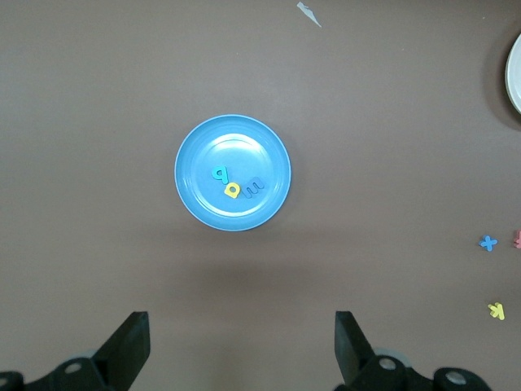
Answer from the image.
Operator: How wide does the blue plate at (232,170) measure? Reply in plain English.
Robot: The breadth of the blue plate at (232,170) is about 197 millimetres.
